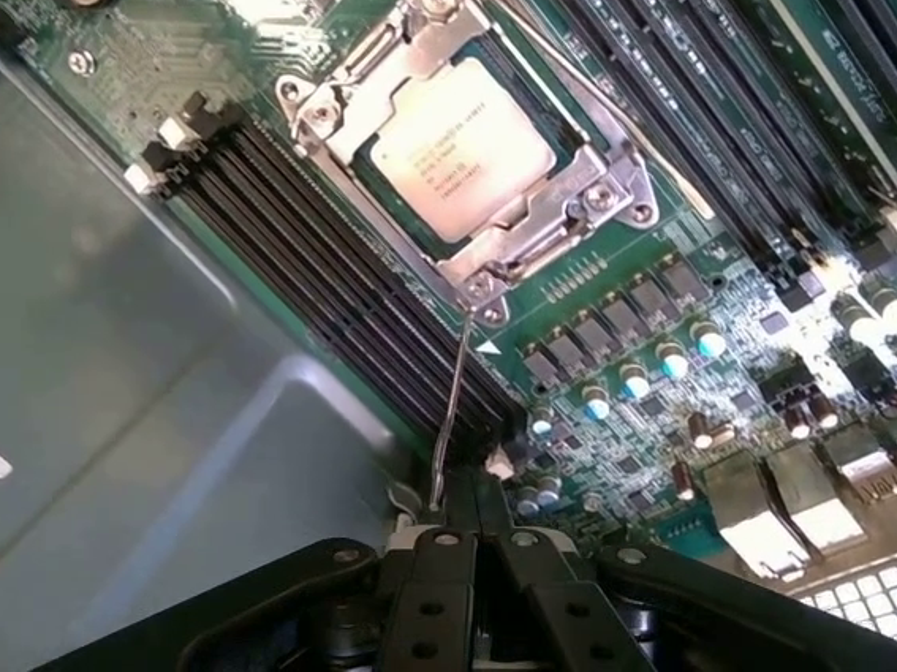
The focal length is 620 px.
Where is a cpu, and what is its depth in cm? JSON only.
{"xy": [462, 163], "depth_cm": 17.8}
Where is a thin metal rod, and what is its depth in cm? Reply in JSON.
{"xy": [461, 366], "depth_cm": 21.2}
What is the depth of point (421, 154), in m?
0.180
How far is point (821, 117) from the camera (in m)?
0.155
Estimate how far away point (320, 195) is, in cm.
20.0
